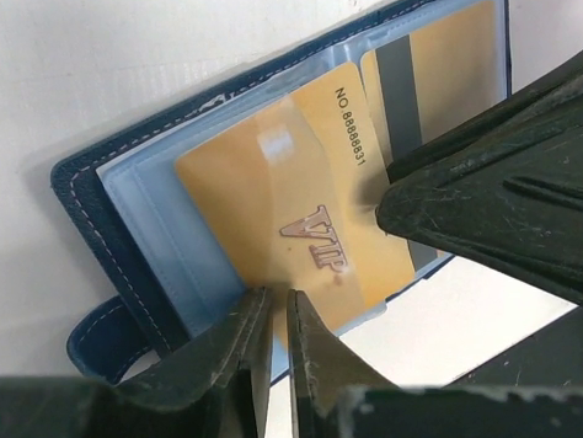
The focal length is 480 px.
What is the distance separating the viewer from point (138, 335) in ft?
0.440

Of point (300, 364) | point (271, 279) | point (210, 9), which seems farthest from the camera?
point (271, 279)

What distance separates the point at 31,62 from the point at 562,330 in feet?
1.039

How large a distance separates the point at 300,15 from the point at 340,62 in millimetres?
16

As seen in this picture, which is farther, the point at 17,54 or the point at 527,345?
the point at 527,345

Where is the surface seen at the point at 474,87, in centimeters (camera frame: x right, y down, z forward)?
(6.4, -4.5, 16.9)

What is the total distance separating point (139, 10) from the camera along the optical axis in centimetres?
11.0

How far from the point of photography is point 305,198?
14.3 cm

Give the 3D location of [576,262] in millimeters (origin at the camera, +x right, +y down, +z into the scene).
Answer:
(76, 12, 126)

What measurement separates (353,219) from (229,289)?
46mm

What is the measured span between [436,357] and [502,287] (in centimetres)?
5.0

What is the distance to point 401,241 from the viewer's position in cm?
16.9

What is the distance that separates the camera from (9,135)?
0.104m

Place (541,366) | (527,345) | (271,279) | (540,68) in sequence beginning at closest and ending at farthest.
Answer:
(271,279), (540,68), (527,345), (541,366)

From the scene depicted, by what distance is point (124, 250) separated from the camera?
4.69 inches

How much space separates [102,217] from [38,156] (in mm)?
19

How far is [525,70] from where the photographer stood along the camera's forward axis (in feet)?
0.628

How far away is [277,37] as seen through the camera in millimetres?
130

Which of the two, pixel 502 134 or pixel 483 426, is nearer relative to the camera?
pixel 483 426

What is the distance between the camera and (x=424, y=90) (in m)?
0.156

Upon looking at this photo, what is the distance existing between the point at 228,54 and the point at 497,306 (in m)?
0.192

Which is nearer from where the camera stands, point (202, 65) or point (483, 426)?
point (483, 426)

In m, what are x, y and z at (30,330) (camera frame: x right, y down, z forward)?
(-0.066, 0.028, 0.119)
